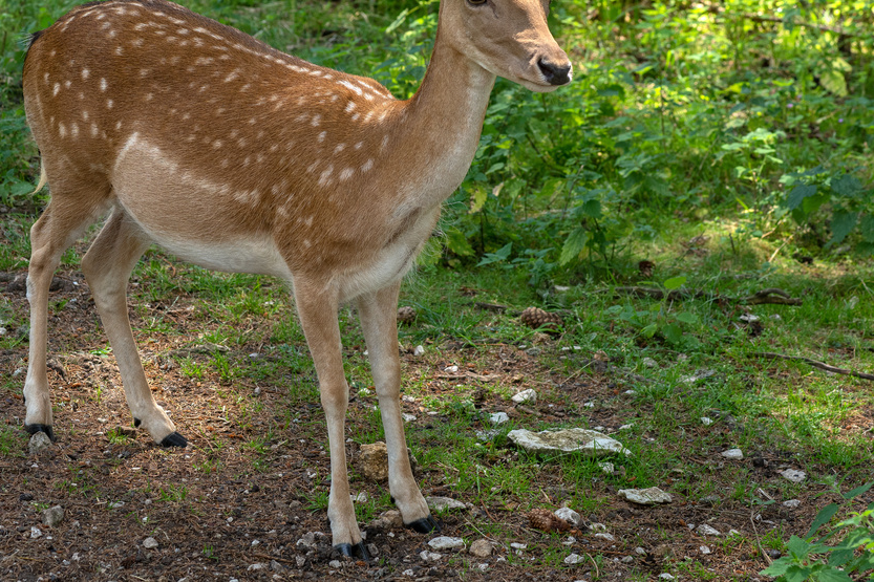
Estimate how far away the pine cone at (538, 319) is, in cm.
562.9
